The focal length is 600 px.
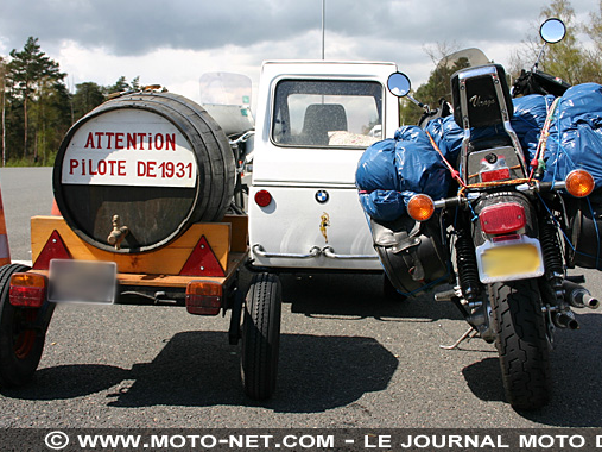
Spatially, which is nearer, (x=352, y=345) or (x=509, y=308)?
(x=509, y=308)

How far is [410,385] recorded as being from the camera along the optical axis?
3.50m

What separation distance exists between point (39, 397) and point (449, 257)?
7.73ft

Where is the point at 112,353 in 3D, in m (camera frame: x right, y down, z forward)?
(-1.23, 0.83, 3.95)

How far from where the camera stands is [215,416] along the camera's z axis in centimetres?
302

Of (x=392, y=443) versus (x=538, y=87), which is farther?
(x=538, y=87)

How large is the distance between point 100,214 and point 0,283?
63 centimetres

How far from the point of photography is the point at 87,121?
3.30 meters

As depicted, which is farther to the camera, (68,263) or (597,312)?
(597,312)

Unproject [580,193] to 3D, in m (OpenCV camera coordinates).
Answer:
(1.36, -0.16, 2.94)

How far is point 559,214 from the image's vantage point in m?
3.33

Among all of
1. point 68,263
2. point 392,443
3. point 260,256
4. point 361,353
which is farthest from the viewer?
point 260,256

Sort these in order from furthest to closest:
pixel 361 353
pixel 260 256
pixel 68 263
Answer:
pixel 260 256
pixel 361 353
pixel 68 263

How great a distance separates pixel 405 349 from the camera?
4205 mm

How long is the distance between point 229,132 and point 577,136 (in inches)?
192

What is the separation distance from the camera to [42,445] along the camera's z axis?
2.68 m

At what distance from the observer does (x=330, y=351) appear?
13.5 ft

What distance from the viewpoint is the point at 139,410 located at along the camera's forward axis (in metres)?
3.07

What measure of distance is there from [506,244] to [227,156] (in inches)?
67.9

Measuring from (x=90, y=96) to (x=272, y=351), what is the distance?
7847cm

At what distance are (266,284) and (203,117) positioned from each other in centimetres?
111

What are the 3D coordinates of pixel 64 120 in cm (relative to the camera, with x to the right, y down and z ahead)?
(-2703, -1202, 6927)

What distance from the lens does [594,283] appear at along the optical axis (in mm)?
6397
